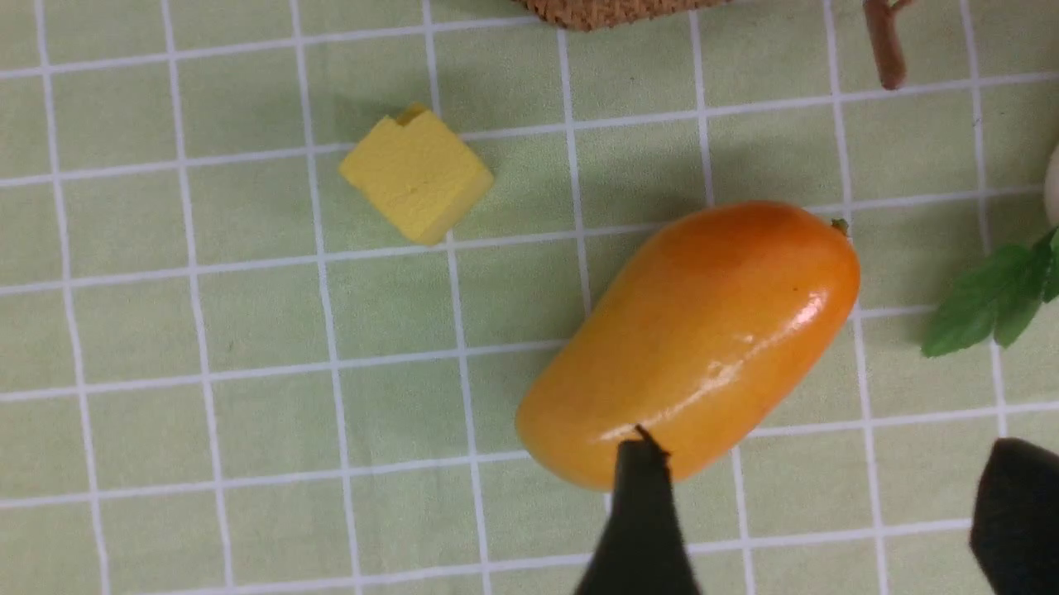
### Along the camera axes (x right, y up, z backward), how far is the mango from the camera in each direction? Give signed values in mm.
(45, -10, -221)

